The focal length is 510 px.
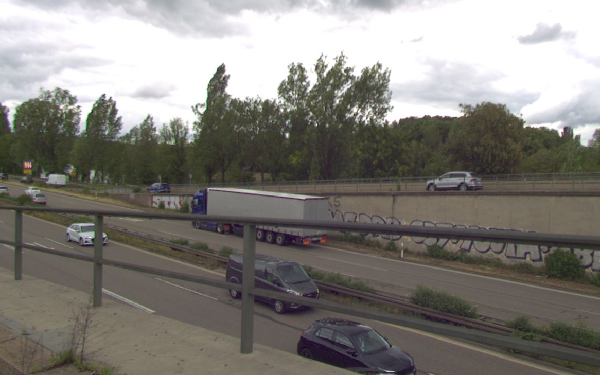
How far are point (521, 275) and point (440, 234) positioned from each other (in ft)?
22.7

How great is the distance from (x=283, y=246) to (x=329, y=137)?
72.6ft

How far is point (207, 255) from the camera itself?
3355cm

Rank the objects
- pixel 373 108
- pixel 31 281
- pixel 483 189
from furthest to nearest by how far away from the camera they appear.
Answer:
pixel 373 108
pixel 483 189
pixel 31 281

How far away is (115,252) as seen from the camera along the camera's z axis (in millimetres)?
37780

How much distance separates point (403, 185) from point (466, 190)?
900 cm

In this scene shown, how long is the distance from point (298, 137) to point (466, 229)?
115 ft

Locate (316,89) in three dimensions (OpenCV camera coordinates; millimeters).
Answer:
(2109, -12046, 64300)

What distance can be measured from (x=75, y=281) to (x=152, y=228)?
77.8ft

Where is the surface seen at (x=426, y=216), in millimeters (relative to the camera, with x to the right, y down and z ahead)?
(9629, 2110, 38325)

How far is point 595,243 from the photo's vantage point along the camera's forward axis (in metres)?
30.0

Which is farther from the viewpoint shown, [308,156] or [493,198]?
[308,156]

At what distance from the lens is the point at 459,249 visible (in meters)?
36.5

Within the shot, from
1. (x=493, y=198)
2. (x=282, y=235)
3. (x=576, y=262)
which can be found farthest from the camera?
(x=282, y=235)

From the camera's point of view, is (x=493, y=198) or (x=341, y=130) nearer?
(x=493, y=198)

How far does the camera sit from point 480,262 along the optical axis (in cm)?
3490

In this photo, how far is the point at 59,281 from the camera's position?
28427 mm

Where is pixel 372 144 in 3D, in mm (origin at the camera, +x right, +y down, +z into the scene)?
(8017, -4570, 55745)

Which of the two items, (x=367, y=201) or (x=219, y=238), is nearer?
(x=367, y=201)

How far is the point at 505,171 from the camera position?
4348 cm

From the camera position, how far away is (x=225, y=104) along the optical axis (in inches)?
2892

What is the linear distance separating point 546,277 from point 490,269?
12.3 ft

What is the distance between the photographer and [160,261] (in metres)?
34.7
